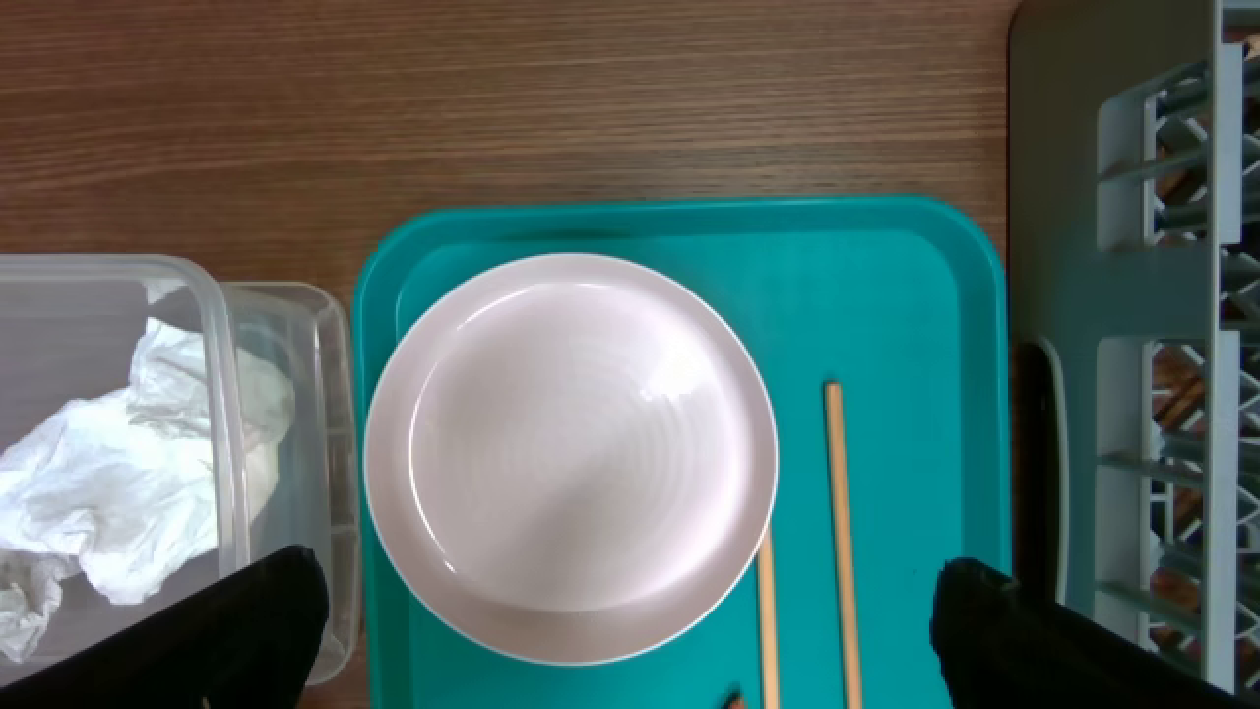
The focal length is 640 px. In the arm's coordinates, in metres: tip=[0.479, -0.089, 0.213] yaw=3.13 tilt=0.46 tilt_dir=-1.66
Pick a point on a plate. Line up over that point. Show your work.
Plate: at (571, 451)
Where the gripper would land: (613, 426)
Offset right in the image ≈ -0.020 m
Offset up in the image ≈ -0.012 m
Image right, in the arm's axes = (cos(yaw), sin(yaw)) = (cos(3.13), sin(3.13)) = (-1.000, 0.012)
Image up, in the arm's axes = (-sin(yaw), cos(yaw)) = (-0.012, -1.000)
Move = offset right · image right + offset up · image up = -0.020 · (-1.000, 0.012) + (-0.012) · (-0.012, -1.000) = (0.020, 0.012) m
Target = tip + move = (0.479, -0.089) + (0.020, 0.012) = (0.499, -0.077) m
Length of the move = √(0.020² + 0.012²) = 0.023 m
Already lined up (within 0.02 m)? 0.023 ≥ 0.02, so no
